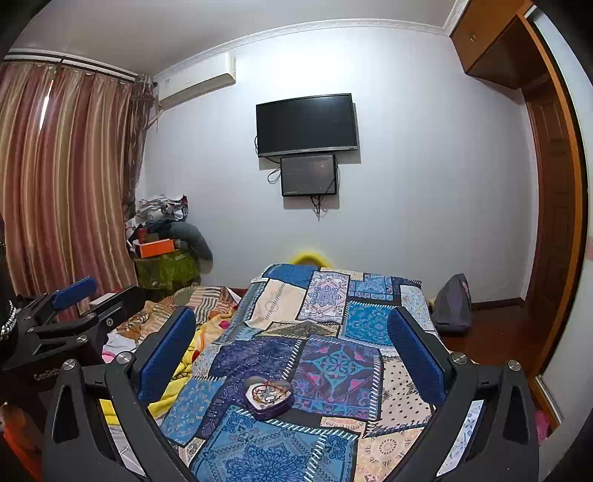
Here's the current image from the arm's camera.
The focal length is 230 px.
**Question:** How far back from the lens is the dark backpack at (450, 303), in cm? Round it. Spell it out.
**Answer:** One hundred twenty-nine centimetres

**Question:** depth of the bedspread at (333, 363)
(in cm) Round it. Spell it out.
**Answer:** Forty-seven centimetres

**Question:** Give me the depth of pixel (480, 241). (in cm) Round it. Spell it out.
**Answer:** One hundred thirty-four centimetres

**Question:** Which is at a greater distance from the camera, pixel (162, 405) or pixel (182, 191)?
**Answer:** Pixel (182, 191)

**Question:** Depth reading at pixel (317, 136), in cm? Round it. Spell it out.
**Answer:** One hundred forty-seven centimetres

